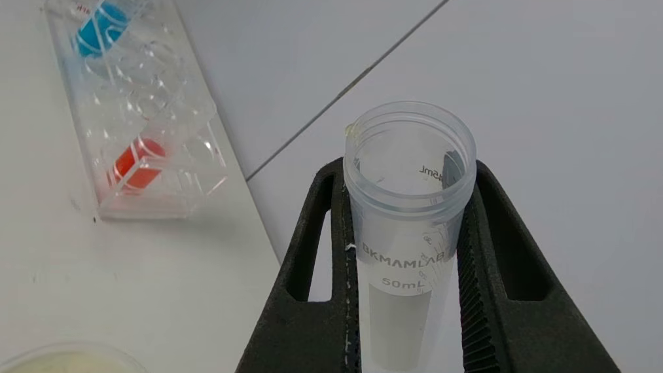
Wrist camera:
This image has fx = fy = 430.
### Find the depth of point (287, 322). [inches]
Approximately 4.1 in.

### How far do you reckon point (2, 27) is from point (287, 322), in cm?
Approximately 42.9 cm.

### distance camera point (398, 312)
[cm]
Approximately 16.7 cm.

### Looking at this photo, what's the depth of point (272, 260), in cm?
Approximately 46.6 cm.

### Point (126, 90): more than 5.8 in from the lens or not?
Yes.

